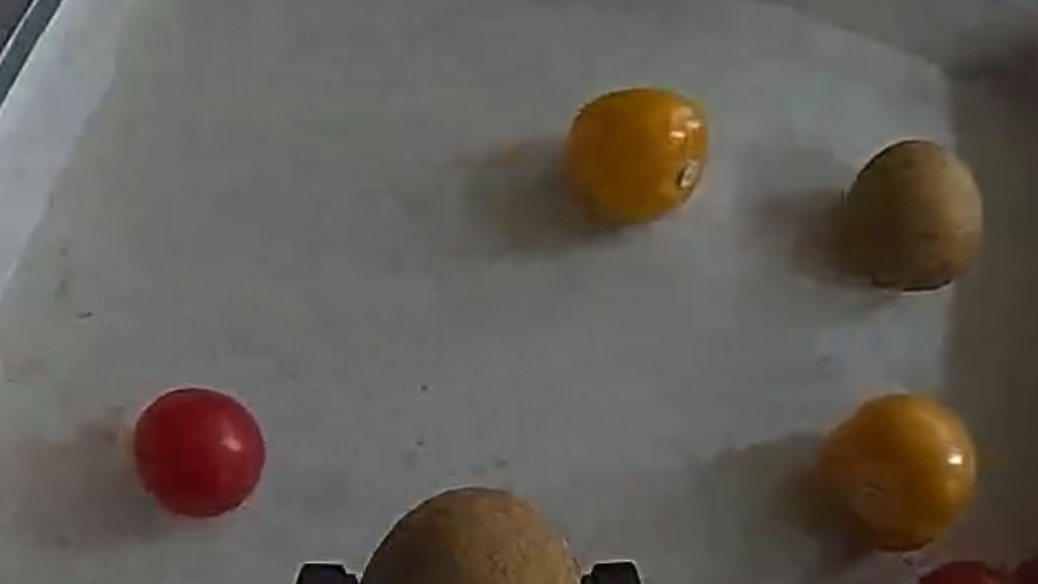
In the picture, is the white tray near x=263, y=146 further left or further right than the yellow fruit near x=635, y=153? left
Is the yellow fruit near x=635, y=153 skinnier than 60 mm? yes
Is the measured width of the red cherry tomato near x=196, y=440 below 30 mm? yes
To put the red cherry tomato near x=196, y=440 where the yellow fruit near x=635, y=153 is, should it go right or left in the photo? right
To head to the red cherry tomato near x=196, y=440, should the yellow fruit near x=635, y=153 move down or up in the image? down
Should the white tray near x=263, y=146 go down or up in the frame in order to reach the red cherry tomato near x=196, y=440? down
